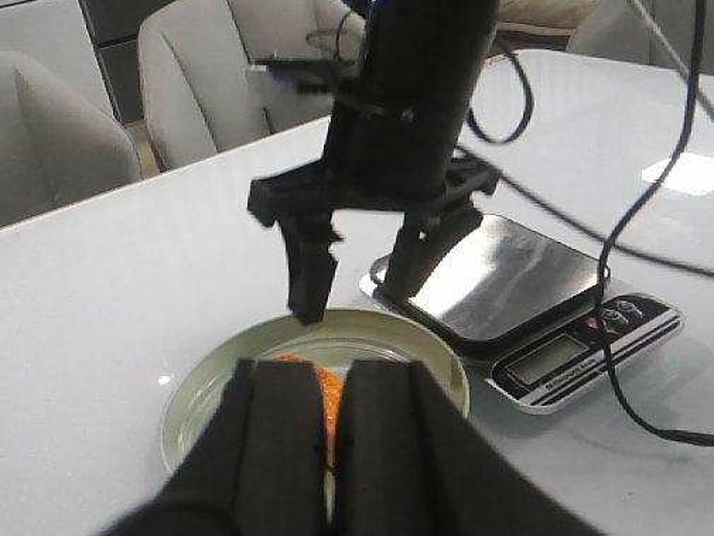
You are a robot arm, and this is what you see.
The real-world distance between the plate at [208, 379] and point [530, 528] is approximately 0.440 m.
From the lens, the plate at [208, 379] is about 0.490 m away.
The real-world distance between point [644, 450] and point [252, 325] is approximately 0.274 m.
Seen from the camera, point [202, 482] lies at a depth of 0.080 m.
